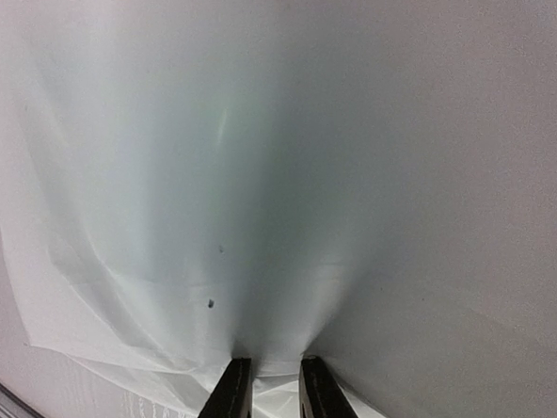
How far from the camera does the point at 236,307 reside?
0.091 m

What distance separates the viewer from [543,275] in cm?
7.2

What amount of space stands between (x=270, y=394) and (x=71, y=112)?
109mm

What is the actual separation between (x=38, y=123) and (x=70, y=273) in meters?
0.054

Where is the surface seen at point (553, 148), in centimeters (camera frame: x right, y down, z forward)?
(7.1, -1.6, 6.2)

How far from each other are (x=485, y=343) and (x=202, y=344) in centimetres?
9.2

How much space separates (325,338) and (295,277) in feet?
0.074

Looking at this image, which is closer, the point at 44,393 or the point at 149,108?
the point at 149,108

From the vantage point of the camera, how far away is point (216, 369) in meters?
0.101

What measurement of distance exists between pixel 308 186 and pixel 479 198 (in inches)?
1.70

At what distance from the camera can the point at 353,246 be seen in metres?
0.079

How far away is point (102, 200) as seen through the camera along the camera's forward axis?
8.7cm

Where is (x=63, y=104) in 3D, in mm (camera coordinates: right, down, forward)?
(-65, -32, 79)

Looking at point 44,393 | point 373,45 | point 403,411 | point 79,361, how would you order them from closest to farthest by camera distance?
point 373,45, point 403,411, point 79,361, point 44,393

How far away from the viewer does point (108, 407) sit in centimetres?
12.8

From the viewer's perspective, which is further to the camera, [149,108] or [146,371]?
[146,371]

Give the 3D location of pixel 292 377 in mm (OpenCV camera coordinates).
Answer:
(4, 53, 93)

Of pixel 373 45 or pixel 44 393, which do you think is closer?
pixel 373 45

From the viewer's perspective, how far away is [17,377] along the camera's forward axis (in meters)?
0.148

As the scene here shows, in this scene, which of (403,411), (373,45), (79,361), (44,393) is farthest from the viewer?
(44,393)

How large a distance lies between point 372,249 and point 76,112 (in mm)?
91

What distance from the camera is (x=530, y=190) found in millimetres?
66

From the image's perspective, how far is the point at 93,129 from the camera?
0.080 metres
